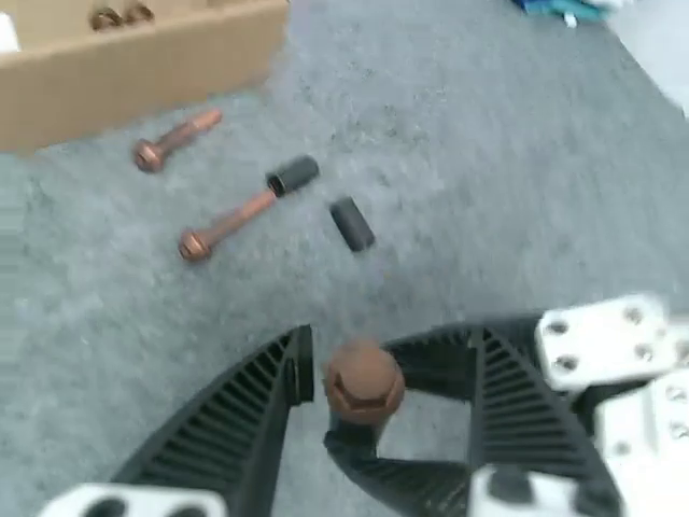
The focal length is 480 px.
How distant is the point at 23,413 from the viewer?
228 mm

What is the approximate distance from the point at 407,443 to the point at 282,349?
19.7 centimetres

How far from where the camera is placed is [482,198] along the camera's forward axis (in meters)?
0.405

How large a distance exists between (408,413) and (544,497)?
0.766 ft

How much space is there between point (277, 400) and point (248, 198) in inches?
9.29

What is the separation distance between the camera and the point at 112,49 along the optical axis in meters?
0.255

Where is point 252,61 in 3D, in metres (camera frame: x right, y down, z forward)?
(-0.062, -0.136, 0.338)

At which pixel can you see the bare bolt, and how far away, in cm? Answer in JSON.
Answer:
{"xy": [178, 139], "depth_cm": 31.3}

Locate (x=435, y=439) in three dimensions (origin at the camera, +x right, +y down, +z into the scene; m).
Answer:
(0.056, 0.110, 0.295)

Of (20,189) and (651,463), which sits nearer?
(651,463)

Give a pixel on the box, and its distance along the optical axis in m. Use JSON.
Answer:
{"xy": [141, 75], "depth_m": 0.282}

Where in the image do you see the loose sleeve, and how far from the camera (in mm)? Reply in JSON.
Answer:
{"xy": [352, 225], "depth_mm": 326}

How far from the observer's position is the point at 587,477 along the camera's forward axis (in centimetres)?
7.6

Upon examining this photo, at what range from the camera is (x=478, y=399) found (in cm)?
9.7

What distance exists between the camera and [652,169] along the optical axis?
518mm

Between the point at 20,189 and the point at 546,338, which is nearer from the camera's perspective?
the point at 546,338

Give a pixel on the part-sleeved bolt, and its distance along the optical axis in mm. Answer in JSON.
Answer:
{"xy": [231, 221], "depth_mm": 301}

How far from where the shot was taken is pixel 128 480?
79 millimetres

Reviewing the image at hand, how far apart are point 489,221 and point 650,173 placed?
0.796 ft

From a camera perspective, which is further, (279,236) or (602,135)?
(602,135)

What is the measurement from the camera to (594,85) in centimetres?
55.3
